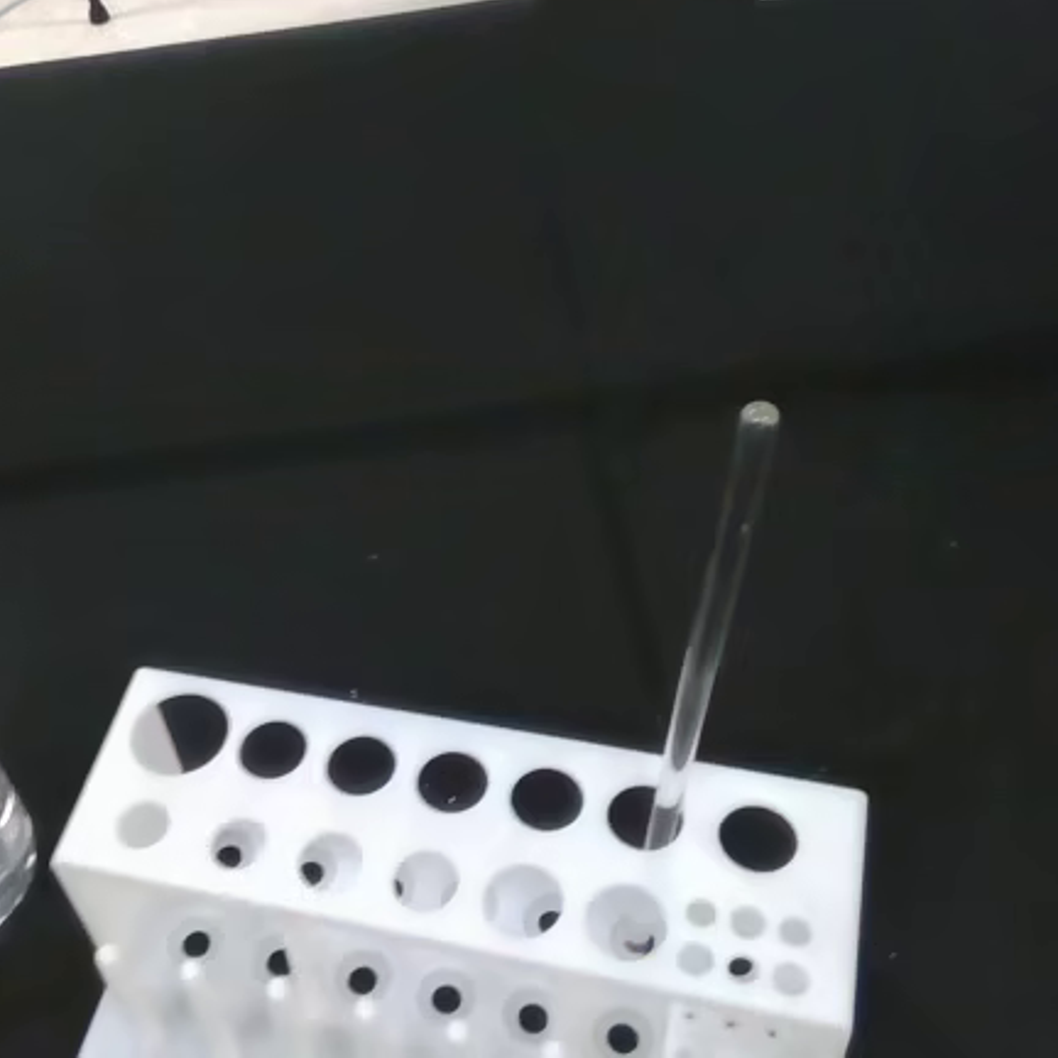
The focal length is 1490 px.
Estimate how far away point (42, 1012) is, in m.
0.51
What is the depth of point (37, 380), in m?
0.71
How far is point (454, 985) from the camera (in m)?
0.49
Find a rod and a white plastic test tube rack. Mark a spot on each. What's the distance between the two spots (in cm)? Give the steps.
Rod: pixel (757, 420), depth ≈ 31.4 cm
White plastic test tube rack: pixel (366, 880), depth ≈ 42.8 cm
Difference across the image ≈ 15.2 cm
Depth difference = 42.8 − 31.4 = 11.4 cm
Straight-line distance = √(difference across the image² + depth difference²) = √(15.2² + 11.4²) = 19.0 cm
